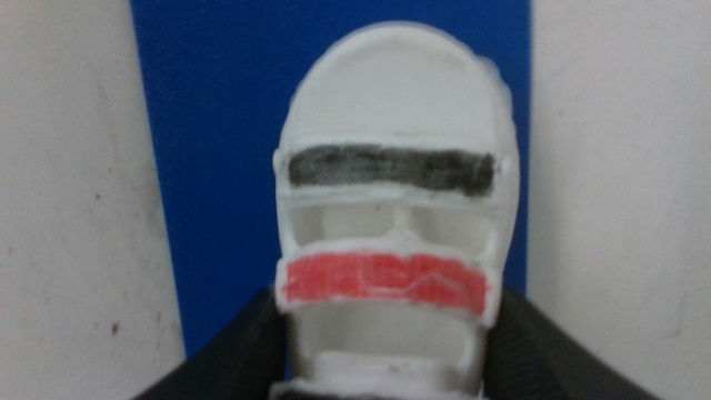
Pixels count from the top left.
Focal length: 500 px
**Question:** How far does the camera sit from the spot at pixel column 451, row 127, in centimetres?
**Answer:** 10.0

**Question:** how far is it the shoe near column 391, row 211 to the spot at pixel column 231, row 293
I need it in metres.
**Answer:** 0.073

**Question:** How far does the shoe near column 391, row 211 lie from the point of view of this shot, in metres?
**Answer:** 0.099

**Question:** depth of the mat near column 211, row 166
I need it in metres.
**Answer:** 0.143

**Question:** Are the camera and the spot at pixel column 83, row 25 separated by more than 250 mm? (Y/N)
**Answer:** N

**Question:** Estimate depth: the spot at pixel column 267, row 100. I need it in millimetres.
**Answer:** 140

